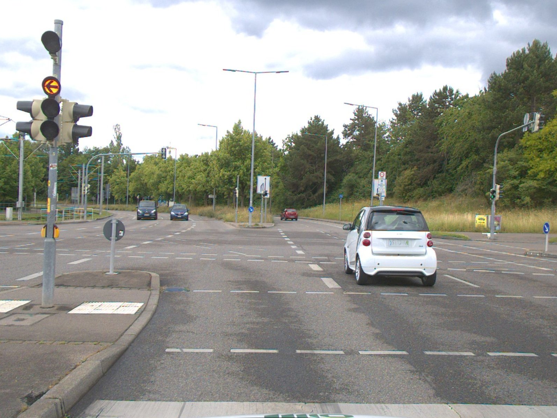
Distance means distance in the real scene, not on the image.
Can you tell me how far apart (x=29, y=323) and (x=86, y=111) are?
110 inches

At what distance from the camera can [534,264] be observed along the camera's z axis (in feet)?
53.0

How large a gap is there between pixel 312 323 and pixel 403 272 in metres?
3.78

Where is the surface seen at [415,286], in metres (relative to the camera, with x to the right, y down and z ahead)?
(2.74, 1.47, 11.22)

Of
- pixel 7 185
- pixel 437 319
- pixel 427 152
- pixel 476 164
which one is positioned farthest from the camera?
pixel 7 185

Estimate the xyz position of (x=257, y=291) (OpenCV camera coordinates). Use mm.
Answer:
(-385, 1413, 10105)

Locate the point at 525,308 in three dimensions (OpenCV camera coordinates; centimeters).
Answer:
(389, 150, 886)

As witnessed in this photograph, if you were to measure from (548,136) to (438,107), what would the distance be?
22.5 m

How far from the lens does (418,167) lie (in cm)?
7290

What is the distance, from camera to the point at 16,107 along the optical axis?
307 inches

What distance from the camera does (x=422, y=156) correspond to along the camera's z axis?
70211 millimetres

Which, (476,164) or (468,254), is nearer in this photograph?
(468,254)

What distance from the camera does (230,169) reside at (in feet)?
201

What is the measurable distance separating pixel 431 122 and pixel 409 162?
18.2ft

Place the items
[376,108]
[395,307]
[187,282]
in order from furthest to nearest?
[376,108], [187,282], [395,307]

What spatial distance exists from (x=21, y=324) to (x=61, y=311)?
902 mm

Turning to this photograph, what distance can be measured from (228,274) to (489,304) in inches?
219

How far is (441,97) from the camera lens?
70.0 m

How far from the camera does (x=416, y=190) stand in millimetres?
70210

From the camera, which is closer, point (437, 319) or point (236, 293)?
point (437, 319)

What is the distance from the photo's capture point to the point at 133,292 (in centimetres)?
962

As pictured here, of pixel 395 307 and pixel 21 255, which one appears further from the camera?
pixel 21 255

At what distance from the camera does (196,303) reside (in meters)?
8.76
